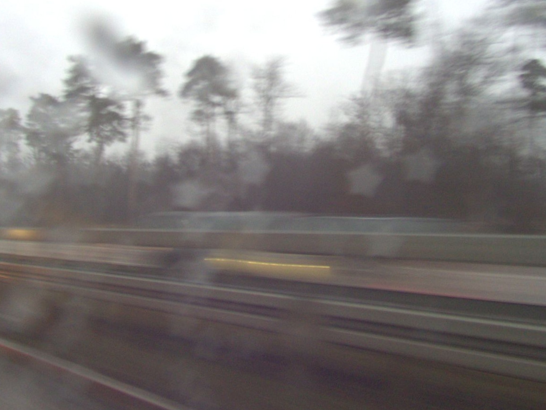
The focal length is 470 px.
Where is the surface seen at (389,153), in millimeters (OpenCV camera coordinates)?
(7691, -3300, 32570)

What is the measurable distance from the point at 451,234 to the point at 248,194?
5.74 feet

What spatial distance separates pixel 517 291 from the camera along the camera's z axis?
3541 millimetres

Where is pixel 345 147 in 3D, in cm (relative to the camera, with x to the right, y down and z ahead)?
(490, -383, 3301)

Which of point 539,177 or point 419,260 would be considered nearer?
point 419,260

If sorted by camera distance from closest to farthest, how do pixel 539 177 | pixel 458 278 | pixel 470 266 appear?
pixel 470 266 → pixel 458 278 → pixel 539 177

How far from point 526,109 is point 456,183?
11.2 meters

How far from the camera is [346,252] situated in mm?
3760

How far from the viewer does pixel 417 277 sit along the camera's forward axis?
142 inches

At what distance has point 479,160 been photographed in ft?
98.5

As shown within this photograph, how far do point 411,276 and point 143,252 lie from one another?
311 cm

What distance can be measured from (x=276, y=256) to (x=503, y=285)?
1703 mm

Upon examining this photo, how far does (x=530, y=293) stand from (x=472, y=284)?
38 centimetres

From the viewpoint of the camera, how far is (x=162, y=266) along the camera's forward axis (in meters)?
13.6

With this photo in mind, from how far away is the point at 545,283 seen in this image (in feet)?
10.4

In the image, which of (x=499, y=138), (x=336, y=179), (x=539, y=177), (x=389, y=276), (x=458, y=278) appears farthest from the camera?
(x=336, y=179)

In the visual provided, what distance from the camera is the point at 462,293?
3848 millimetres

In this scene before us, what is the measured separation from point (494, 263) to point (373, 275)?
88cm

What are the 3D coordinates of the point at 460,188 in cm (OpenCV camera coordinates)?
(1008, -86, 2690)

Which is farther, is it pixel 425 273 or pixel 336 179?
pixel 336 179

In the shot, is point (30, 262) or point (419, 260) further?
point (30, 262)

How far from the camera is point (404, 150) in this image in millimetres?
31262

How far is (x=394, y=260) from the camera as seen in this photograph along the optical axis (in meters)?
3.55
